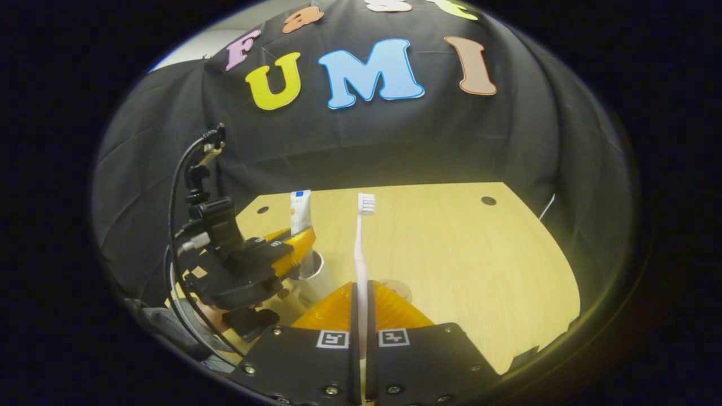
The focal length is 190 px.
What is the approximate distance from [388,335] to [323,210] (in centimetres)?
55.1

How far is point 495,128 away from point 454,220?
1.389ft

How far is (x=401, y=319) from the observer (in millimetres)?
84

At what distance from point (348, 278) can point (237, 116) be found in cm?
100.1

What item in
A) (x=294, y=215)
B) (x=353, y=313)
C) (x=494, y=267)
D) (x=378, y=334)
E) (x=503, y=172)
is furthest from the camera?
(x=503, y=172)

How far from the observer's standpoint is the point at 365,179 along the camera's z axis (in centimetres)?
73.3

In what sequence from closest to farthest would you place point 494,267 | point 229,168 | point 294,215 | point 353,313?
point 353,313
point 294,215
point 494,267
point 229,168

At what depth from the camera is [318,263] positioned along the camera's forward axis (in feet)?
0.957

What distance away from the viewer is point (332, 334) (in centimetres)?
6.5

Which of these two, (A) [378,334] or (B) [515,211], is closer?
(A) [378,334]

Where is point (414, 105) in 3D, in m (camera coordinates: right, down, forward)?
(0.177, -0.395, 0.499)

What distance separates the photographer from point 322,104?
1.910 feet

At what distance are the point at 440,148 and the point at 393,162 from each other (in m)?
0.188

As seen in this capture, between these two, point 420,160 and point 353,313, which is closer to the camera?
point 353,313

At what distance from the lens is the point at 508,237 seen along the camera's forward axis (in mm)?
340

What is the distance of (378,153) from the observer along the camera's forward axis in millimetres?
650

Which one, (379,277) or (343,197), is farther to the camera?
(343,197)

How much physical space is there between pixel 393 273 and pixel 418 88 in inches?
24.56

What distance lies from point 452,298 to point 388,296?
22.9cm

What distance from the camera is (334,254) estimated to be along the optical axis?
0.405 m

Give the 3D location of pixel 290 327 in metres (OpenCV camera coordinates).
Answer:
(-0.036, 0.068, 0.066)

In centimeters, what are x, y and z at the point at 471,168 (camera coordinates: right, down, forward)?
(41.1, -17.2, 57.9)

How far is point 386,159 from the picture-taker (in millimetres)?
657
